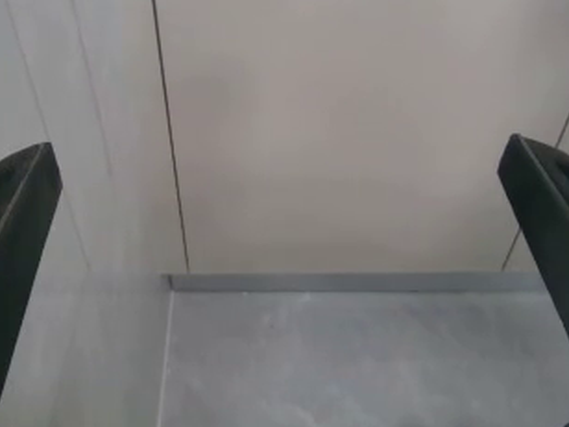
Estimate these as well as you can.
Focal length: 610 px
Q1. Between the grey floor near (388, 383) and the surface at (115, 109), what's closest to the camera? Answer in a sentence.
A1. The grey floor near (388, 383) and the surface at (115, 109) differ in depth, and the closer of them is the surface at (115, 109).

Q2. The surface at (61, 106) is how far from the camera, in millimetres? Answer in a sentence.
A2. The range from the camera to the surface at (61, 106) is 323 mm.

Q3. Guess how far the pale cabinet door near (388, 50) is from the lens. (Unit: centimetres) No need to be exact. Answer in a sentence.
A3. From where the picture was taken, the pale cabinet door near (388, 50) is about 53 cm away.

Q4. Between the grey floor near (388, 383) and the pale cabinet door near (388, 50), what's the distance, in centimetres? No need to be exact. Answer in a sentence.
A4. The grey floor near (388, 383) and the pale cabinet door near (388, 50) are 46 cm apart.

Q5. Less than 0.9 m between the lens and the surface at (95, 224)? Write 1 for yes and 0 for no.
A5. 1

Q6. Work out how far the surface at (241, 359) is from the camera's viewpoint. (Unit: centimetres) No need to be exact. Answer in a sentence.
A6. Looking through the camera, the surface at (241, 359) is about 81 cm away.

